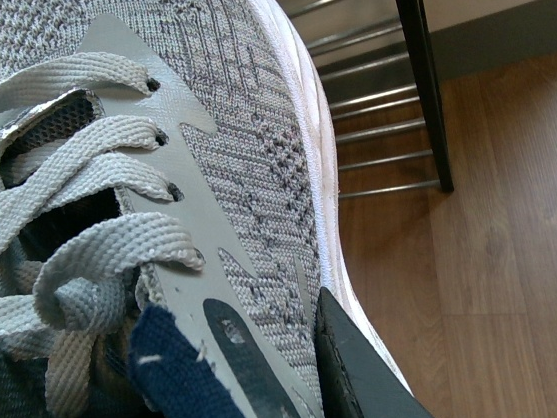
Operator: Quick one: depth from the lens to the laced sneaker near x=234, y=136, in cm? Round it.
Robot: 9 cm
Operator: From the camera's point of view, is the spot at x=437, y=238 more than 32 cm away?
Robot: yep
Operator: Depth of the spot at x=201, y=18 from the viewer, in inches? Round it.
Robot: 4 in
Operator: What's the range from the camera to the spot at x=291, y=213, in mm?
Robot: 92 mm
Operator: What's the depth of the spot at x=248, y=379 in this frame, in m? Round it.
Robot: 0.06 m
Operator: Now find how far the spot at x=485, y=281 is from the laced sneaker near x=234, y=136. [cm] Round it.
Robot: 53 cm
